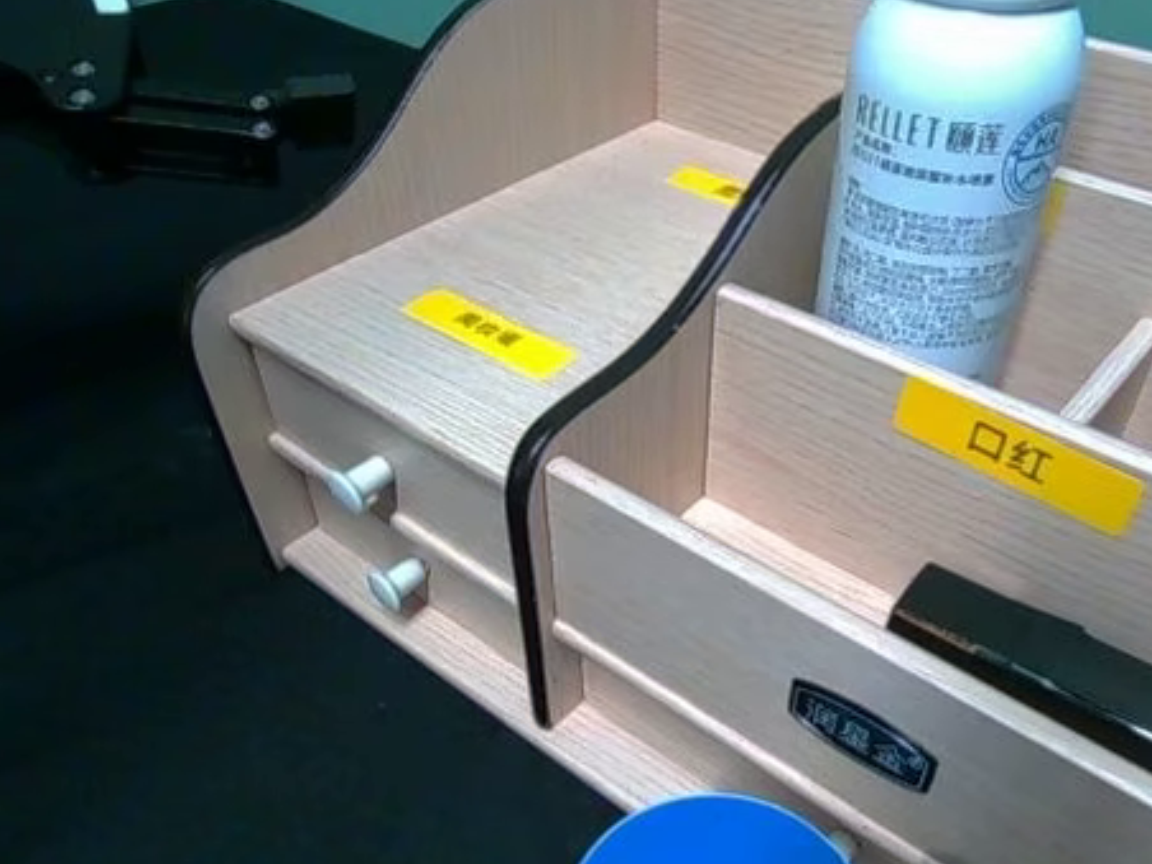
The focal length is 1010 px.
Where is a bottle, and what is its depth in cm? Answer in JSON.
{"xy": [964, 64], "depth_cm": 17.8}
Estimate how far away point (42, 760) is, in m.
0.26
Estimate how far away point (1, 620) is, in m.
0.29
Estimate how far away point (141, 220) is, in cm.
47.2
